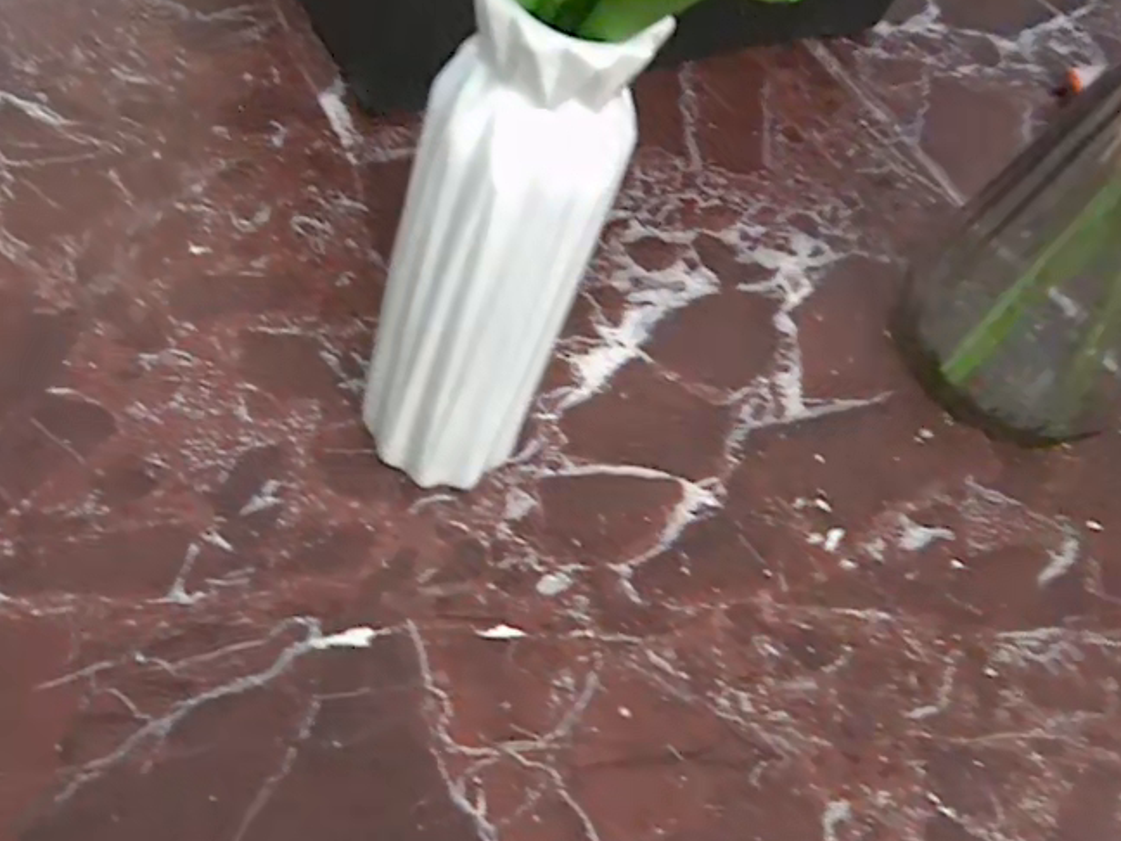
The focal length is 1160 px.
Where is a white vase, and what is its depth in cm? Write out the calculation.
Location: (523, 156)
Endpoints: (410, 190), (592, 252)
Size in pixels = √((592 - 410)² + (252 - 190)²) = 192 px
Actual size ≈ 5.6 cm
Depth = focal length · actual size / size in pixels = 1160 · 5.6 / 192 = 33.8 cm
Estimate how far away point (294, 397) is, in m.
0.436
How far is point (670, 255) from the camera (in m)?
0.529
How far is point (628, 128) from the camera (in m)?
0.327
